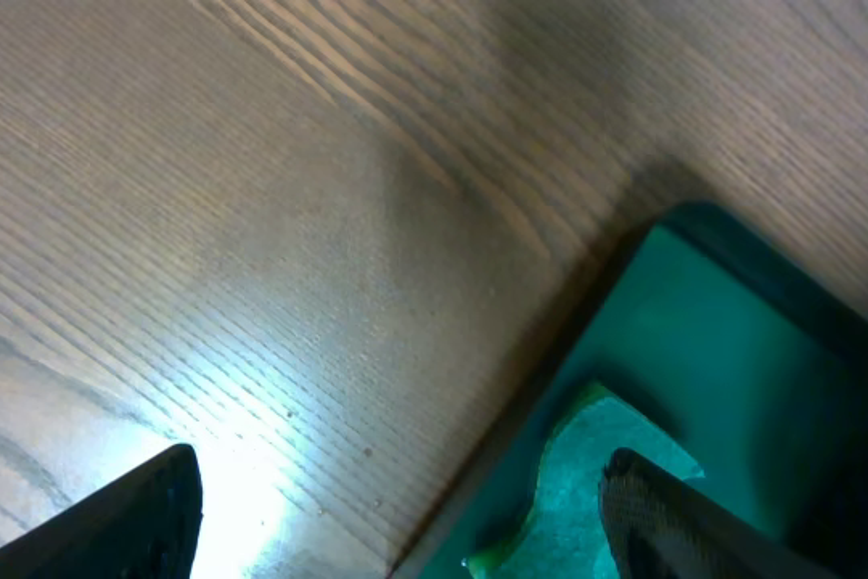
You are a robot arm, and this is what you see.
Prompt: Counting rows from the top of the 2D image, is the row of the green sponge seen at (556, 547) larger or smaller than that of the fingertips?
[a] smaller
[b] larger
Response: [b] larger

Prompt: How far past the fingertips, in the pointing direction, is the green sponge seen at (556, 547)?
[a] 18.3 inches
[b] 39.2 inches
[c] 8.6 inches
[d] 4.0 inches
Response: [d] 4.0 inches

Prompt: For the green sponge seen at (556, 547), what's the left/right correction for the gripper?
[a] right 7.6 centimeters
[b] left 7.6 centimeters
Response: [a] right 7.6 centimeters

